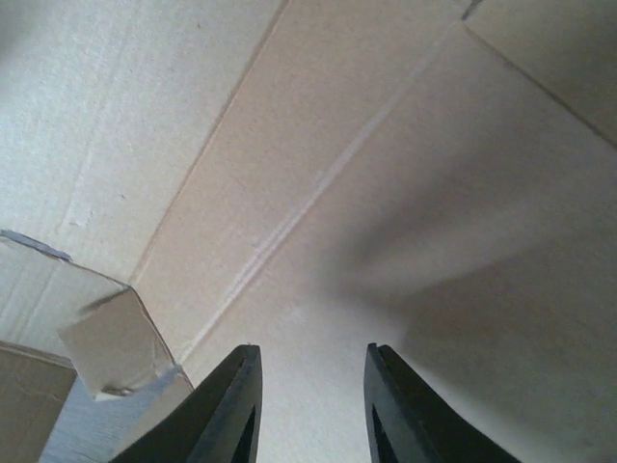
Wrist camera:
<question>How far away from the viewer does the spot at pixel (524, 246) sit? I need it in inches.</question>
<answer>approx. 3.3 in</answer>
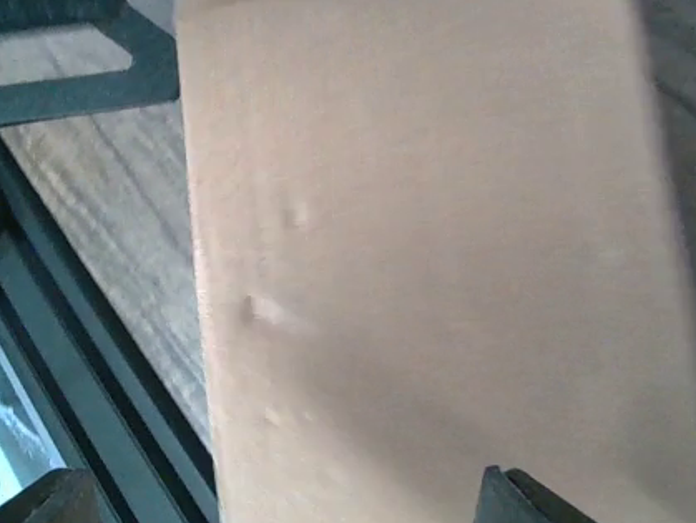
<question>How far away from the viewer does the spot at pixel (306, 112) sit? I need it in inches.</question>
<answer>approx. 5.9 in</answer>
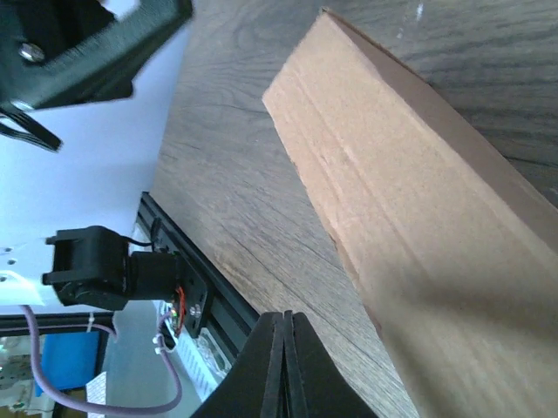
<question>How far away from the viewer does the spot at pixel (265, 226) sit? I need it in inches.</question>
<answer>approx. 12.9 in</answer>
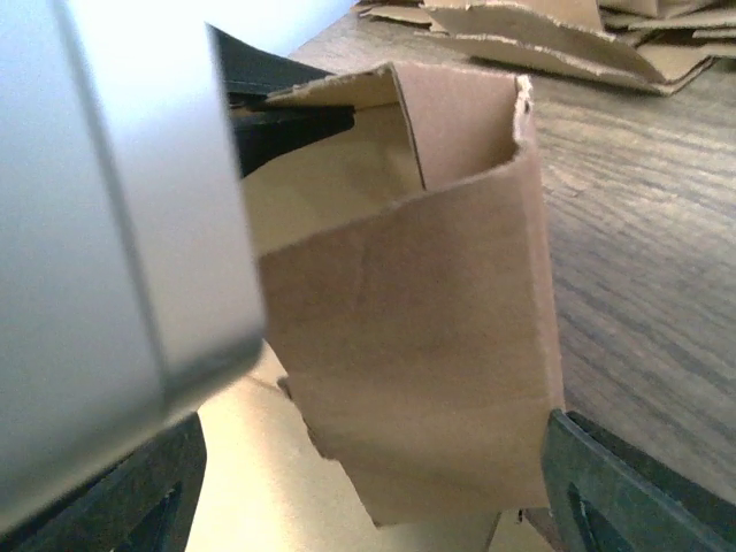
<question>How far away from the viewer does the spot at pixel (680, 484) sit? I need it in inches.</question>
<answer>approx. 2.5 in</answer>
